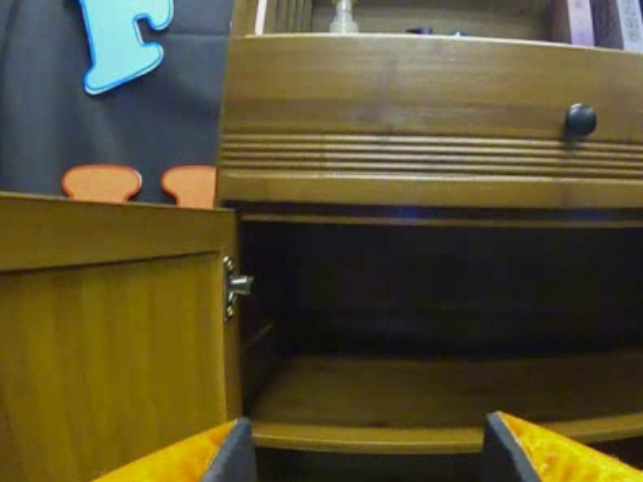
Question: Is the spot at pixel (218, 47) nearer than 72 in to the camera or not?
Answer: Yes

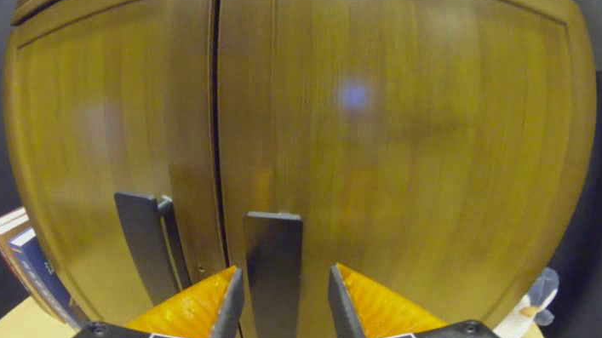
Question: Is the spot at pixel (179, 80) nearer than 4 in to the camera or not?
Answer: No

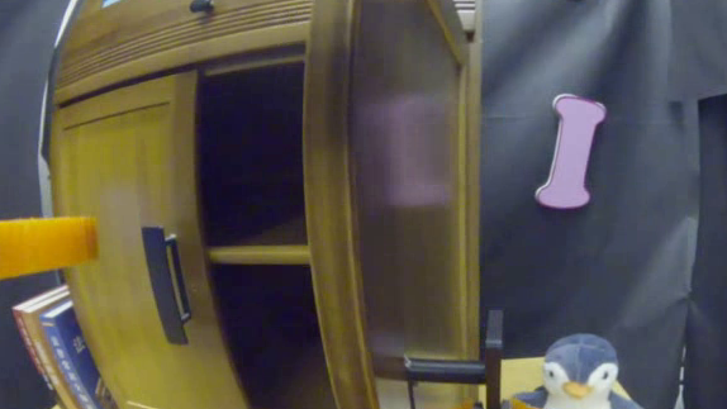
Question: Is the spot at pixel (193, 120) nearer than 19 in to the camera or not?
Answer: Yes

